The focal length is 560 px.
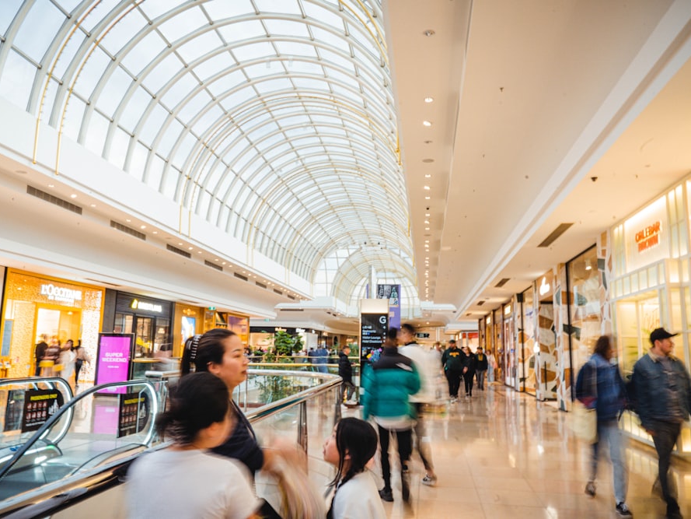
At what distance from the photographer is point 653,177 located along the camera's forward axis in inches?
321

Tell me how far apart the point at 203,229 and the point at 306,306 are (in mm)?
25237

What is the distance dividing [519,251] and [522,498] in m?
8.98

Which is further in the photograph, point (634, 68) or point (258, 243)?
point (258, 243)

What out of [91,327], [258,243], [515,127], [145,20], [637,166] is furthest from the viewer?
[258,243]

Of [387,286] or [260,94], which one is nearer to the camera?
[260,94]

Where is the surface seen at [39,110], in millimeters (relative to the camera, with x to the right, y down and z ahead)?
(-7432, -3602, 13430)

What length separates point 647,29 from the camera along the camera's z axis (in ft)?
19.6

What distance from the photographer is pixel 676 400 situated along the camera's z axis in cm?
533

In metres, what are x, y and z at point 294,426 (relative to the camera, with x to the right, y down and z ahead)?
(-0.42, 1.39, 4.63)

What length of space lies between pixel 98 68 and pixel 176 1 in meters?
2.99

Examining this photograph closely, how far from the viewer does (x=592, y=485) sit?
598 centimetres

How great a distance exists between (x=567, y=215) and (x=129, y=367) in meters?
13.3

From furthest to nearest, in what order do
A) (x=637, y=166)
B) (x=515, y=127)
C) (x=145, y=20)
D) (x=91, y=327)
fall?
(x=91, y=327) → (x=145, y=20) → (x=515, y=127) → (x=637, y=166)

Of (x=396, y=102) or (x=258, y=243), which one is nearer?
(x=396, y=102)

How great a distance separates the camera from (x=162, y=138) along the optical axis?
1998 centimetres

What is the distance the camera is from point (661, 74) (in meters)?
5.44

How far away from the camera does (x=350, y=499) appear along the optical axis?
94.5 inches

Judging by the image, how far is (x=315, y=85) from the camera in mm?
21739

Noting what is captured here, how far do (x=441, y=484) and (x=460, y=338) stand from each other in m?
58.7

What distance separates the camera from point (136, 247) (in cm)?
2028

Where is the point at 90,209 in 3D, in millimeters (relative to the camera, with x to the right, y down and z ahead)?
(-7357, -1435, 15985)

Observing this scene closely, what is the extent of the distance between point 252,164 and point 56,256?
12.5 metres
